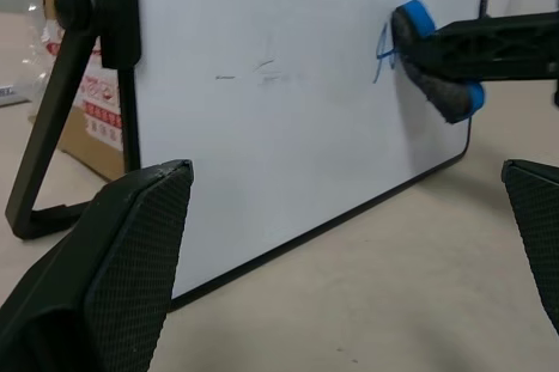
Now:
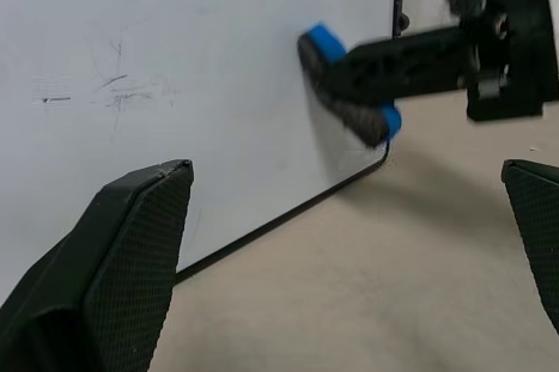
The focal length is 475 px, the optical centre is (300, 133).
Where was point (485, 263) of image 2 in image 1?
hidden
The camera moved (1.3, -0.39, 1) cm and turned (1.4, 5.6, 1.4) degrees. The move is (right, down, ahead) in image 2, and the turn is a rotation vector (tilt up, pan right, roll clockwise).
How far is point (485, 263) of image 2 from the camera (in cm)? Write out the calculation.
In image 1: hidden, so can't triangulate
Depth by eye ≈ 24.8 cm
